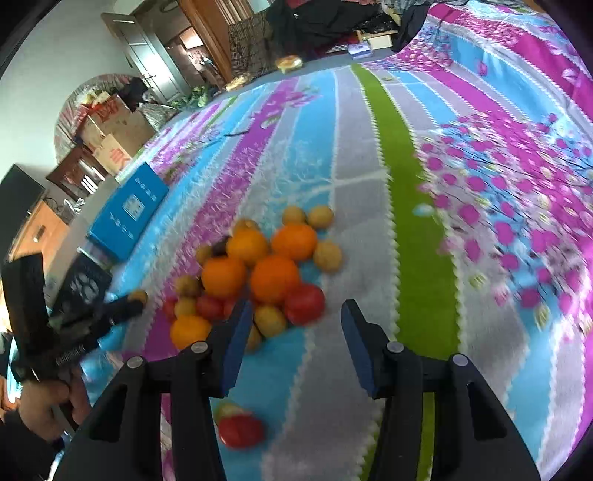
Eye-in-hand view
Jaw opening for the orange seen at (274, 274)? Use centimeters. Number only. 3.9
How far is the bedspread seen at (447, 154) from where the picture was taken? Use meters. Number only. 0.199
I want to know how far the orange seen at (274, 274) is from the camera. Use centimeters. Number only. 16.4
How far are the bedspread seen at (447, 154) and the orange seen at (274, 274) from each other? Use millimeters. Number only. 227
